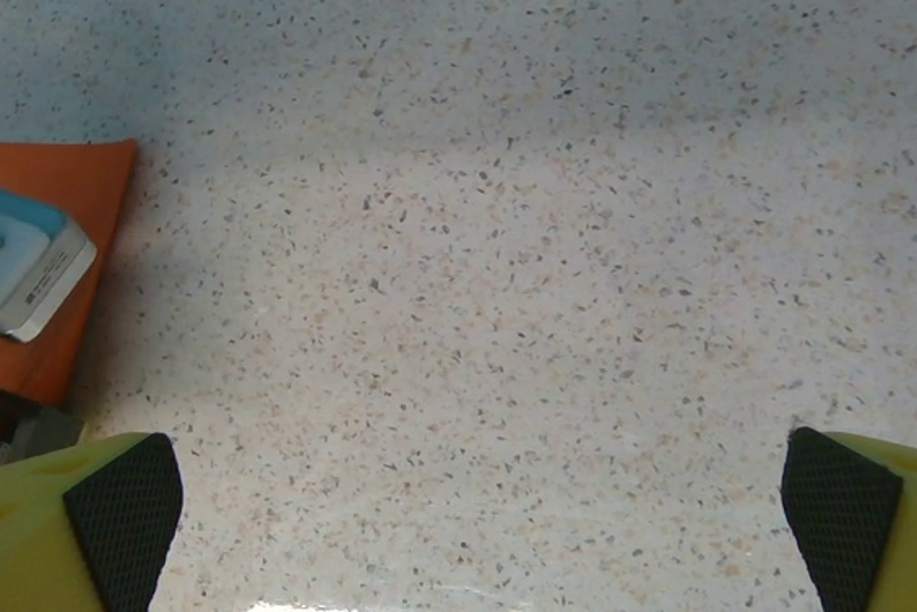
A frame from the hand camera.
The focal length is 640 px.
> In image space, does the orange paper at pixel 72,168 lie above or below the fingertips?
above
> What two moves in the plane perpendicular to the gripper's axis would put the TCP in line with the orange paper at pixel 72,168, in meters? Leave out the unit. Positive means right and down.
[-0.182, 0.028]
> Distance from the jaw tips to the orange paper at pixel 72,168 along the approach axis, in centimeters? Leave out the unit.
19.6
